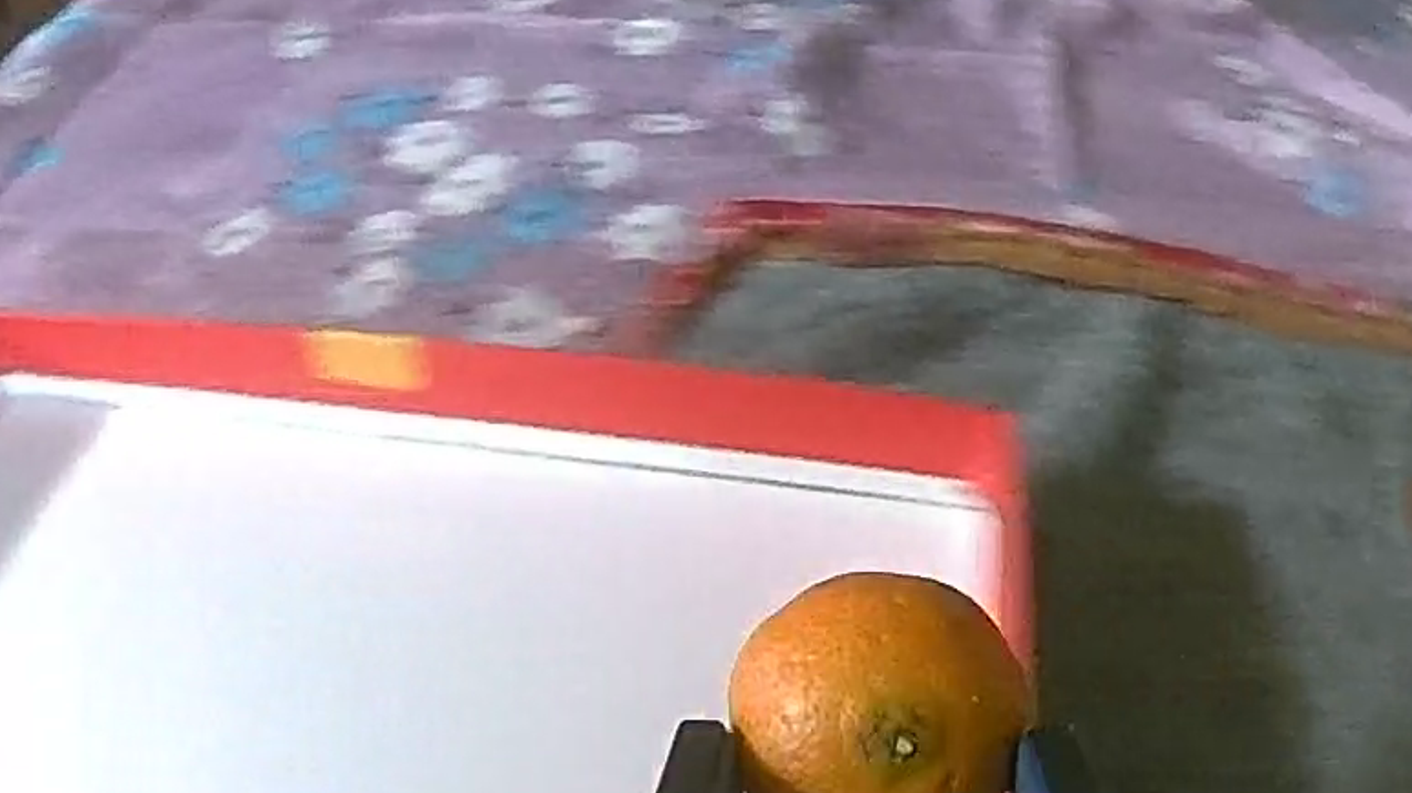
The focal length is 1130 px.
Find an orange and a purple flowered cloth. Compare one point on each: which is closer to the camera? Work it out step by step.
Orange: at (879, 698), depth: about 11.3 cm
Purple flowered cloth: at (402, 88), depth: about 32.2 cm
Depths: 11.3 < 32.2
Closer to the camera: orange
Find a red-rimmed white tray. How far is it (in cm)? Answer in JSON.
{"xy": [178, 666], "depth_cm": 19.0}
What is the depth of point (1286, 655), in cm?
22.7
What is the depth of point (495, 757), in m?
0.187
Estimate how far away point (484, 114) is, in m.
0.317
